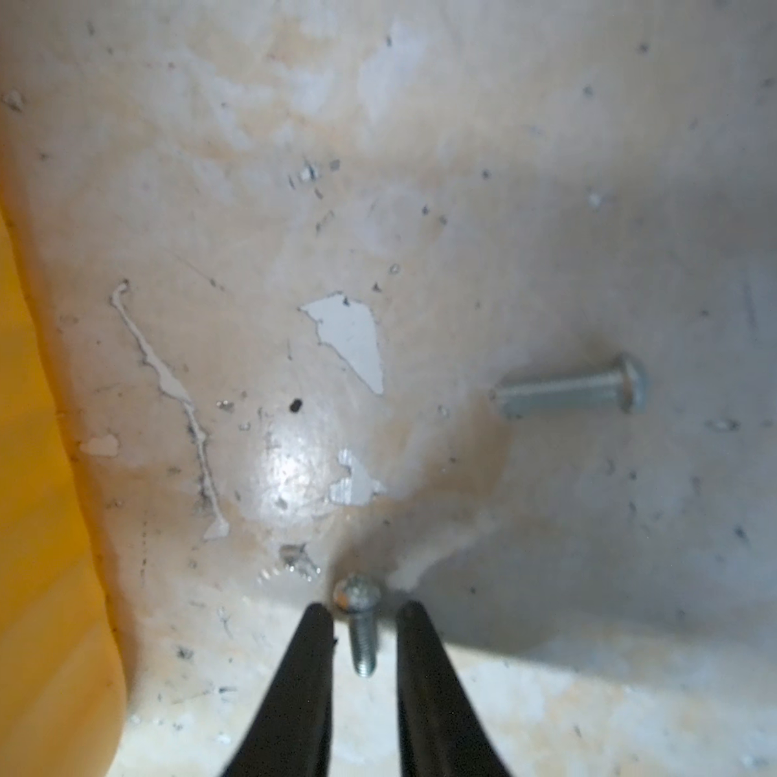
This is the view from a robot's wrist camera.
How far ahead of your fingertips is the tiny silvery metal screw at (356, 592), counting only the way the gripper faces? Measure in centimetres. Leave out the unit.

0.5

